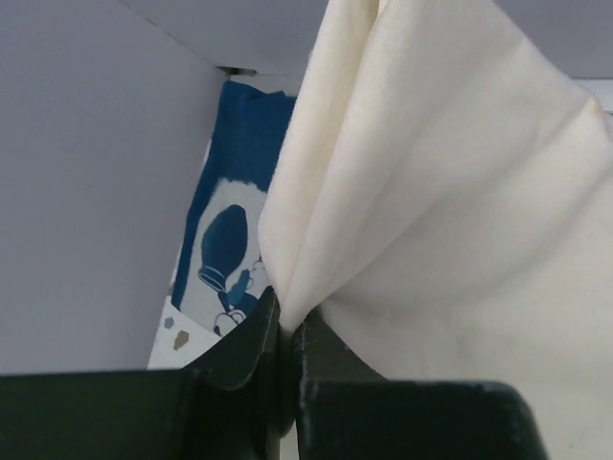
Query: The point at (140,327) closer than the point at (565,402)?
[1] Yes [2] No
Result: [2] No
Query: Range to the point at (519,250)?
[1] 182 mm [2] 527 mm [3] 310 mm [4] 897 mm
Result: [1] 182 mm
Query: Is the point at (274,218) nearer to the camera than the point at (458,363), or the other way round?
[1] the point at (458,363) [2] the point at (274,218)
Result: [2] the point at (274,218)
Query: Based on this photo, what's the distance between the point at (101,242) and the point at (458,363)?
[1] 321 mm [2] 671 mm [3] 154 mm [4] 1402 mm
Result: [1] 321 mm
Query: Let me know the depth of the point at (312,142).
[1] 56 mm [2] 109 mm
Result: [2] 109 mm
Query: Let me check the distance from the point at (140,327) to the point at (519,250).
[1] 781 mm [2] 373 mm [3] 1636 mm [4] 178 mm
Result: [2] 373 mm
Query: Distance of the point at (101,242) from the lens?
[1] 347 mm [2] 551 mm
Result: [1] 347 mm
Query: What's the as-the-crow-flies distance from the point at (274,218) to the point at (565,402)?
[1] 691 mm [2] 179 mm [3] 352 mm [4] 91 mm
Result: [2] 179 mm
